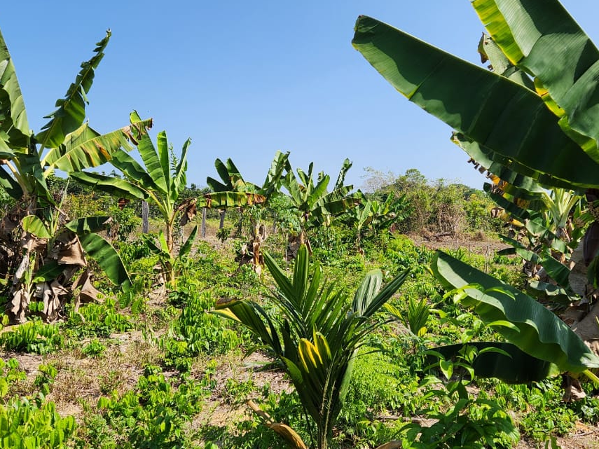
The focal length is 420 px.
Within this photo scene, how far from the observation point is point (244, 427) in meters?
3.46

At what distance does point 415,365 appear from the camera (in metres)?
5.47

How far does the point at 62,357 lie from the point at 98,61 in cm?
422

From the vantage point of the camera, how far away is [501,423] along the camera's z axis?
2574 mm

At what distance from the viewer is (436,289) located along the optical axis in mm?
9506

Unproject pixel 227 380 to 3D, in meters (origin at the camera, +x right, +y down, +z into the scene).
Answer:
(-0.87, 1.93, 5.26)

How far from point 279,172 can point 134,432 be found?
923cm

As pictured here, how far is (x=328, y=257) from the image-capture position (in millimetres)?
14116

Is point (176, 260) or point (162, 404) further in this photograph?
point (176, 260)

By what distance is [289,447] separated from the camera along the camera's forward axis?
3323 millimetres

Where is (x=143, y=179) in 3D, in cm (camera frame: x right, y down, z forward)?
(-338, -98, 960)

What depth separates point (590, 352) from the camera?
8.23 feet

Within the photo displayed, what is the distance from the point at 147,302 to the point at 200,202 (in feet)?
8.90

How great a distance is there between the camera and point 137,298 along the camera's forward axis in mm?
8663

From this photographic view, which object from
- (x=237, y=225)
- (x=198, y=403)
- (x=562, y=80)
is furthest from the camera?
(x=237, y=225)

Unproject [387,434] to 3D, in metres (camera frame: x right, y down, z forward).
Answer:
(0.77, 1.83, 3.56)

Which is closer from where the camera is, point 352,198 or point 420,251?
point 352,198

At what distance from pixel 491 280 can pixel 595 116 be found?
1.18 m

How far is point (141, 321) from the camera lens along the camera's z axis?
7708 mm

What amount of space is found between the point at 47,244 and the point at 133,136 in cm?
228

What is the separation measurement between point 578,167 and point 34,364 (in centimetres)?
649

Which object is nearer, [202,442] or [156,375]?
[202,442]

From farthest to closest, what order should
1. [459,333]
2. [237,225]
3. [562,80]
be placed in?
1. [237,225]
2. [459,333]
3. [562,80]
